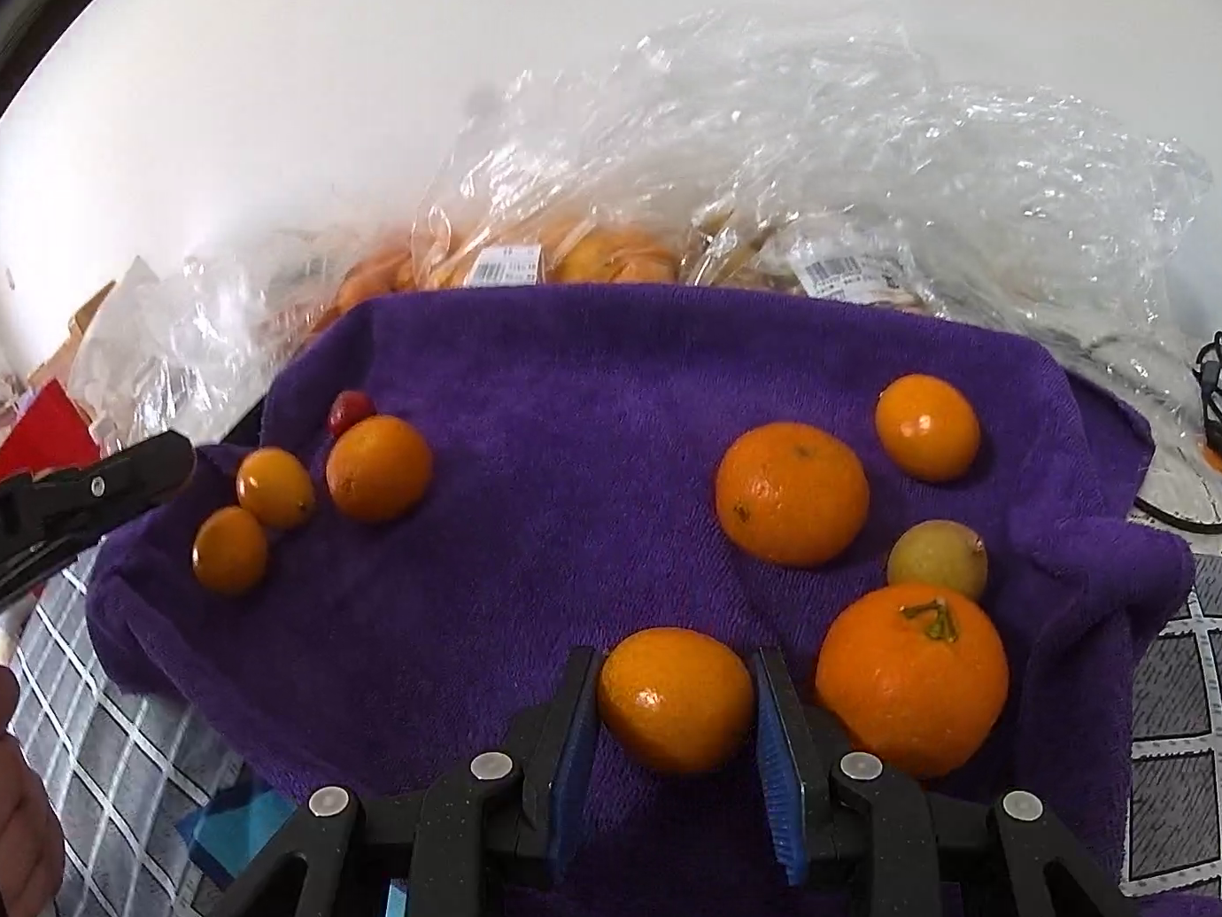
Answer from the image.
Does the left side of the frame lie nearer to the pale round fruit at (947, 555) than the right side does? No
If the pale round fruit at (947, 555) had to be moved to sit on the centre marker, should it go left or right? Left
